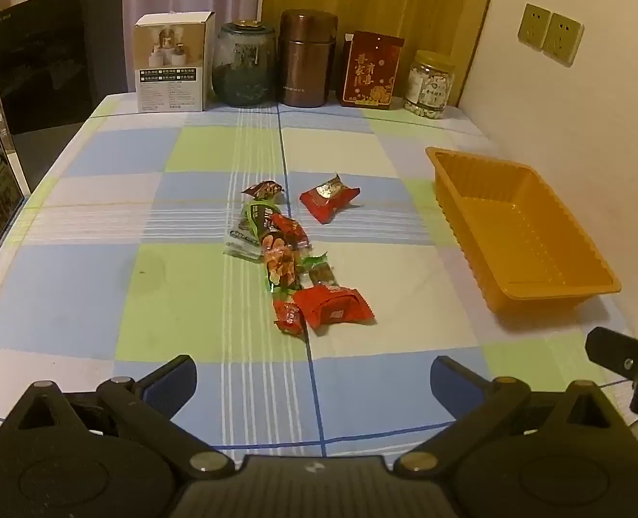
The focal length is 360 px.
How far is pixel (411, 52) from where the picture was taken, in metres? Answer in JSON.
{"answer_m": 0.712}
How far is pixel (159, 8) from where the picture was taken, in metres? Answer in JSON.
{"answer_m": 1.148}
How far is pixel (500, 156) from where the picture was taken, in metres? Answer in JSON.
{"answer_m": 0.667}
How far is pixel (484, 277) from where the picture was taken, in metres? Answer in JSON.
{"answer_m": 0.370}
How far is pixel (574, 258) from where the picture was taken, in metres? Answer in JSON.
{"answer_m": 0.411}
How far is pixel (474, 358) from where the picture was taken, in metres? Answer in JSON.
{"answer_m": 0.326}
